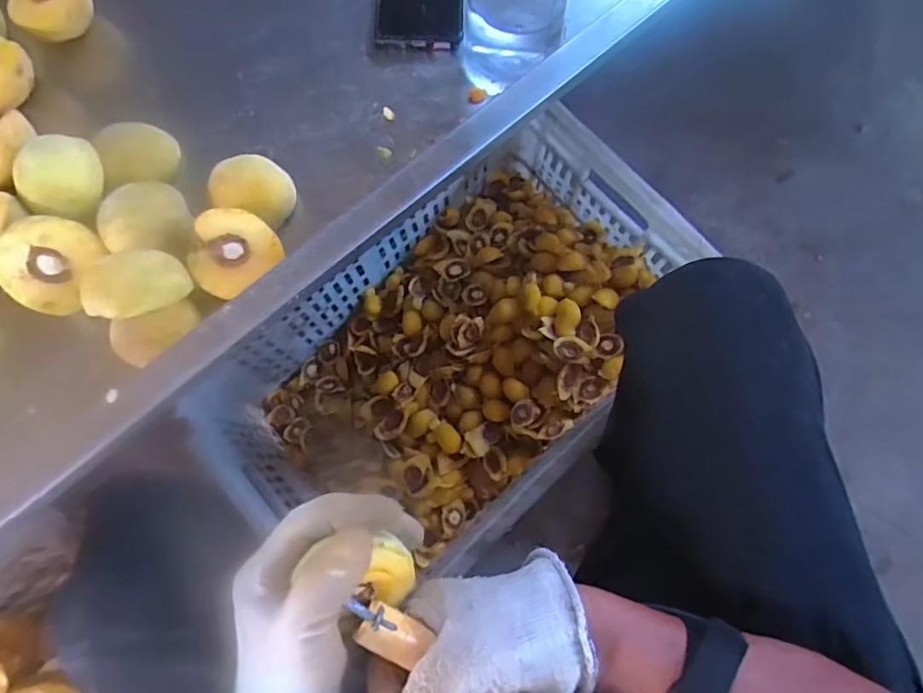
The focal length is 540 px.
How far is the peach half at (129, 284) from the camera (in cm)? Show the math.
Edge pixels: (80, 299), (188, 272)
Real span ≈ 7.5 cm
Span in the image = √((188 − 80)² + (299 − 272)²) = 111 px
Depth = focal length × real span / span in the image = 540 × 7.5 / 111 = 36.5 cm
